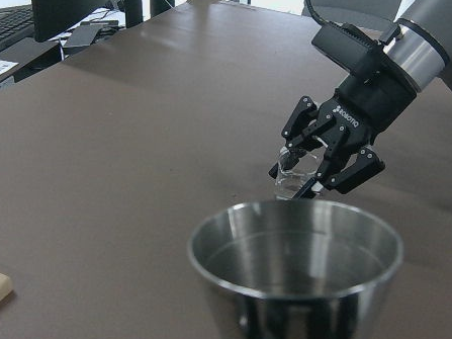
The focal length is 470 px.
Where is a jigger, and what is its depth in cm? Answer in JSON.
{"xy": [296, 273], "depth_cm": 22.8}
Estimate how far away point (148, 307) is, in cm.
43.4
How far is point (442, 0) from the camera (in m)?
0.507
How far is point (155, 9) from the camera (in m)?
1.267
